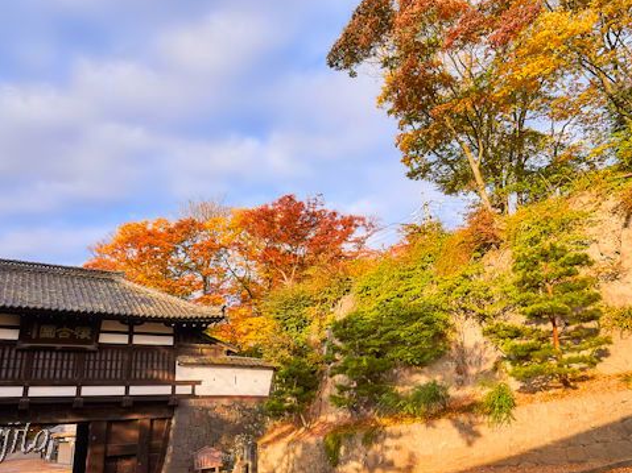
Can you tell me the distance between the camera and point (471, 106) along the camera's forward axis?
16617 millimetres

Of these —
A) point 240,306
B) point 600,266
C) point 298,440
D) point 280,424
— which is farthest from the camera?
point 240,306

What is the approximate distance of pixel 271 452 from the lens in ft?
52.2

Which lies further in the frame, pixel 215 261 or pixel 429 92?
pixel 215 261

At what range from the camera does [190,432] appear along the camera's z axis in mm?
15761

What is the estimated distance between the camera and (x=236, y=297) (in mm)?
27548

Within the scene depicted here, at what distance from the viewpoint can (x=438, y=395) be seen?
13.3 meters

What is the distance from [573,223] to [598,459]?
22.7 feet

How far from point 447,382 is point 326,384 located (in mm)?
5330

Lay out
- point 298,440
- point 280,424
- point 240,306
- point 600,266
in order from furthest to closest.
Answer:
1. point 240,306
2. point 280,424
3. point 298,440
4. point 600,266

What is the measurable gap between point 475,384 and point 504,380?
3.38 ft

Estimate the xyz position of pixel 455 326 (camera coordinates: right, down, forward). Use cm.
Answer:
(475, 309, 1483)

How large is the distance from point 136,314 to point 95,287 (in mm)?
3373

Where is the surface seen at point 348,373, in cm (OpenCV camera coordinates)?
(105, 450, 1397)

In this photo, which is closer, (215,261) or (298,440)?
(298,440)

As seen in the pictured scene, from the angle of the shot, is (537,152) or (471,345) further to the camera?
(537,152)

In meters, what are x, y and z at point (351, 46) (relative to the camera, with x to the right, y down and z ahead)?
(1.45, -7.94, 18.30)

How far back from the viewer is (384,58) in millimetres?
18025

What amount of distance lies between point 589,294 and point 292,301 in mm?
12122

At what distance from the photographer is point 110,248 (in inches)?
1131

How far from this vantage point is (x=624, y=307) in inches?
473

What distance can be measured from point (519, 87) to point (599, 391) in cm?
1026

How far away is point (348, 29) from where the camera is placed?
1819cm
